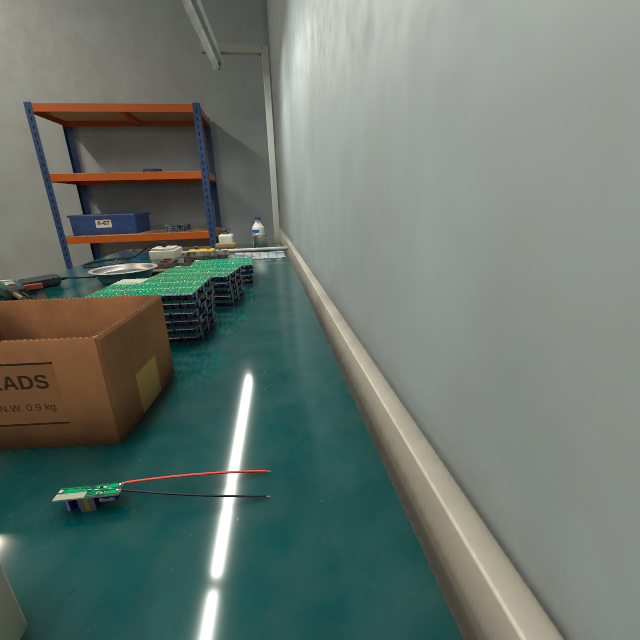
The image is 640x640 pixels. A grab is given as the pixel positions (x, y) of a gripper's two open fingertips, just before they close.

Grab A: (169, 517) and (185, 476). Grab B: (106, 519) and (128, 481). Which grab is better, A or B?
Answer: B

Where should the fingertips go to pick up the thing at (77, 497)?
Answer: [[86, 526], [137, 478]]

